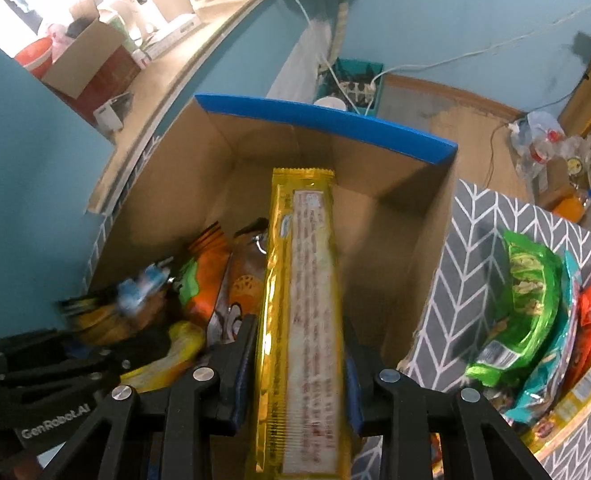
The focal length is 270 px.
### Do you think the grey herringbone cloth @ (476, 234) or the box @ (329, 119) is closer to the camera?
The box is in front.

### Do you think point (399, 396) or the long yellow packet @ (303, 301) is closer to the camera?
Point (399, 396) is in front.

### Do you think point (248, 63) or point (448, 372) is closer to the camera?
Point (448, 372) is in front.

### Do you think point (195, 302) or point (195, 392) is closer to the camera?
Point (195, 392) is in front.

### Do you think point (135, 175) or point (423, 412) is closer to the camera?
Point (423, 412) is in front.

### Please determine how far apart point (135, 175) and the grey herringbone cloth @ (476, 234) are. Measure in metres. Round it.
They're about 0.44 meters apart.

